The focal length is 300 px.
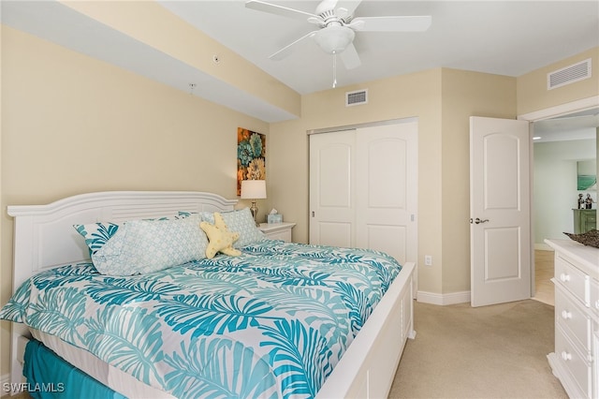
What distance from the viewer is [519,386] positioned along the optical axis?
6.04 ft

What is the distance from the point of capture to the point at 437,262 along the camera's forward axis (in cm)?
327

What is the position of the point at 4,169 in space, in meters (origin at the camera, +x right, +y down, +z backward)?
(-1.82, -0.19, -1.83)

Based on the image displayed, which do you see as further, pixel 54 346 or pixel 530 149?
pixel 530 149

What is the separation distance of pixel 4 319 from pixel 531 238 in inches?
186

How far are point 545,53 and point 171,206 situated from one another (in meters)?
3.93

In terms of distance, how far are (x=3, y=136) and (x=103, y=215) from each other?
74 centimetres

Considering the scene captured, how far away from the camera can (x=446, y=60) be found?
3088 mm

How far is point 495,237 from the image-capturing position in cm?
326

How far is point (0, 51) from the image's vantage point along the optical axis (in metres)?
1.82

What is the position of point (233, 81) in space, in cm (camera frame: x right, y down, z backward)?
(-64, -115, -288)

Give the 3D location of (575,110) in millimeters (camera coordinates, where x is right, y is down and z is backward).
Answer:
(2723, -874, -2932)

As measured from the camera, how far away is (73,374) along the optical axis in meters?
1.52

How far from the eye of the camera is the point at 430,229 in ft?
10.9

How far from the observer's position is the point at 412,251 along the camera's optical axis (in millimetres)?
3432

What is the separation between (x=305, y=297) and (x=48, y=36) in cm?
238

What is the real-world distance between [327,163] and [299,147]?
18.8 inches

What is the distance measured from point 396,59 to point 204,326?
307cm

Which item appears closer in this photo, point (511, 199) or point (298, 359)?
point (298, 359)

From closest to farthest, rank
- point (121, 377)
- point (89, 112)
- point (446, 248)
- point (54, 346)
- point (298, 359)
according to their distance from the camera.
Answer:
point (298, 359)
point (121, 377)
point (54, 346)
point (89, 112)
point (446, 248)

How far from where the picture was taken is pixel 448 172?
3.28 m

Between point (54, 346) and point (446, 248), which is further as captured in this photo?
point (446, 248)

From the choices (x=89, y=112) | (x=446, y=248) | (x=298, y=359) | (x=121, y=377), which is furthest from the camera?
(x=446, y=248)
